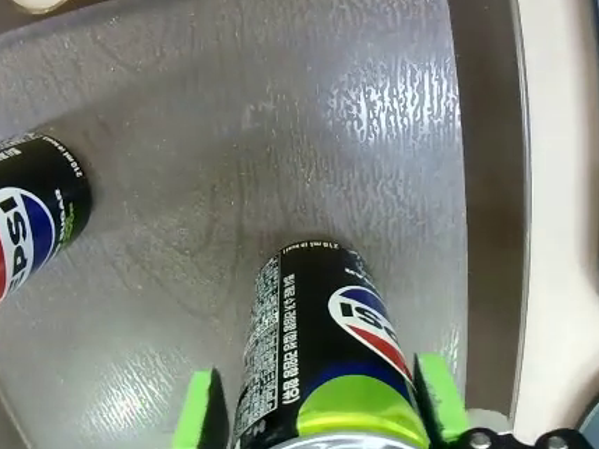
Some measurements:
Is the spot at pixel (198, 24) or is the upright black can near (320, 370) the farther one from the camera? The spot at pixel (198, 24)
How far into the scene is the spot at pixel (566, 340), counting from the camera? Round it. 23cm
Out of the spot at pixel (548, 45) and the spot at pixel (580, 320), which is closer in? The spot at pixel (548, 45)
what is distance of the spot at pixel (328, 275) to the camera
Round it. 17cm
I need to know: is the spot at pixel (328, 109) over 40cm from the camera? Nope
So how far is the upright black can near (320, 370) from the spot at pixel (76, 364)? Round it. 16cm
Distance, the spot at pixel (566, 340) to the spot at pixel (328, 275)? Round it. 15cm
Let me check the distance from the spot at pixel (198, 24) to the spot at pixel (548, 45). Round it. 14cm
